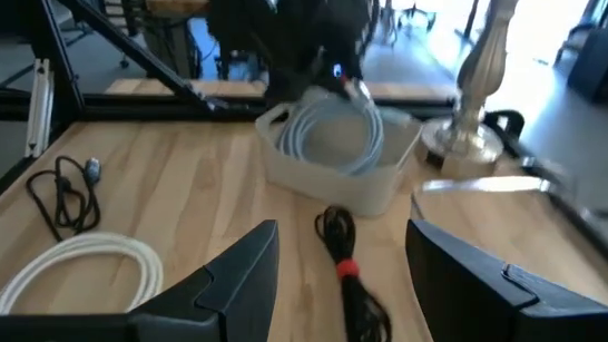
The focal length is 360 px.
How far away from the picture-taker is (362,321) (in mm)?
308

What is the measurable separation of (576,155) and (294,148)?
252.7 centimetres

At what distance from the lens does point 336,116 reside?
0.48 m

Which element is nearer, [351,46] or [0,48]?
[351,46]

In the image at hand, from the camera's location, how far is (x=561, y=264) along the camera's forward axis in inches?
15.44

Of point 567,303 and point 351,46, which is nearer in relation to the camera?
point 567,303

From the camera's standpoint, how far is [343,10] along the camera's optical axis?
36.3 centimetres

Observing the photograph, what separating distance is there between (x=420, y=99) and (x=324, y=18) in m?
0.39

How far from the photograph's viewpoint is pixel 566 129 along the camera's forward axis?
8.395ft

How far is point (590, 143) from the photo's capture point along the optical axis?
2396mm

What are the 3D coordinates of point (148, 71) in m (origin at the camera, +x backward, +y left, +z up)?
(-0.596, 0.249, 0.159)

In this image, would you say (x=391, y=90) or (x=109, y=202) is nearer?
(x=109, y=202)

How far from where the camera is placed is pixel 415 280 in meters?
0.10

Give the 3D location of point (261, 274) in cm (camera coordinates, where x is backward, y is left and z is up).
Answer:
(-8.1, 0.9, -2.3)

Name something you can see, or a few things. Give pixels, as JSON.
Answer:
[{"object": "white bin", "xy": [341, 162]}]

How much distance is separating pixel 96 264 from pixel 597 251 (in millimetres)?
561

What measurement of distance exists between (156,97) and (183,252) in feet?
1.24

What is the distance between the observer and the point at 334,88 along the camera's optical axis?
1.447ft
